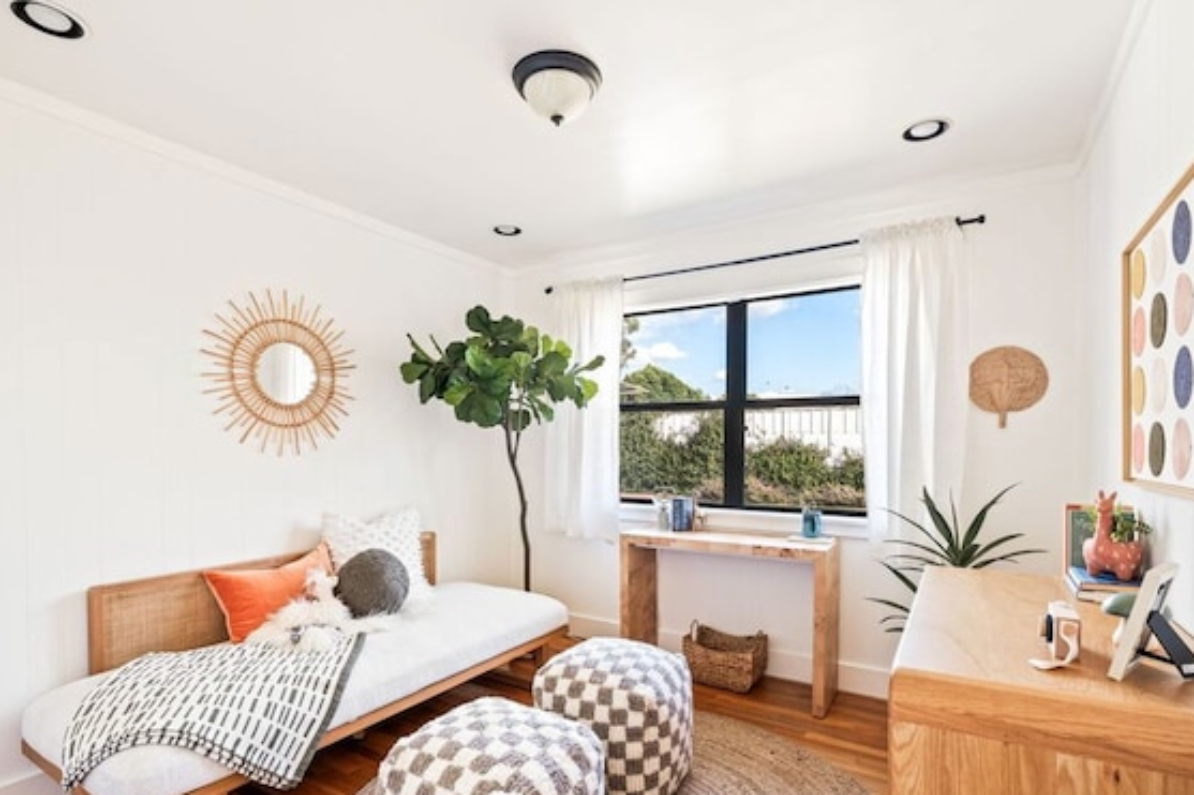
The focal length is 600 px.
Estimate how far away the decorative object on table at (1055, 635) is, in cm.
109.3
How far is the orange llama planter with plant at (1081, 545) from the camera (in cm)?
156.8
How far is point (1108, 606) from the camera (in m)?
1.232
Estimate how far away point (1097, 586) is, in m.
1.504
